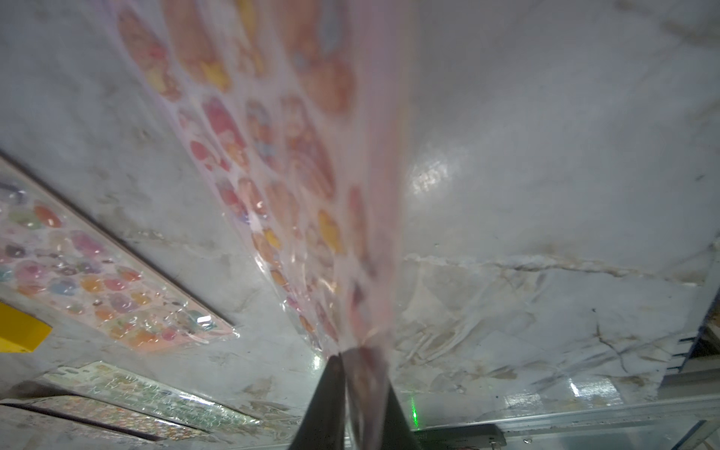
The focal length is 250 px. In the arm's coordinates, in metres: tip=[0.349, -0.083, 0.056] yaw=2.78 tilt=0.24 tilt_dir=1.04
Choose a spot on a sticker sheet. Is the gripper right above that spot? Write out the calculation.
Sticker sheet: pixel (63, 264)
Going straight down, the gripper lands at: (360, 274)
Error right in the picture: about -0.152 m
Error up in the picture: about 0.002 m
Picture right, in the arm's axes = (cos(yaw), sin(yaw)) = (cos(2.78), sin(2.78)) = (-0.935, 0.354)
Picture up, in the arm's axes = (-sin(yaw), cos(yaw)) = (-0.354, -0.935)
Move = error right * picture right + error up * picture up = -0.152 * (-0.935, 0.354) + 0.002 * (-0.354, -0.935) = (0.141, -0.056) m
Goal = tip + move = (0.349, -0.083) + (0.141, -0.056) = (0.490, -0.139) m
Length of the move = sqrt(0.141^2 + (-0.056)^2) = 0.152 m
Lined up (within 0.02 m)? 0.152 >= 0.02, so no
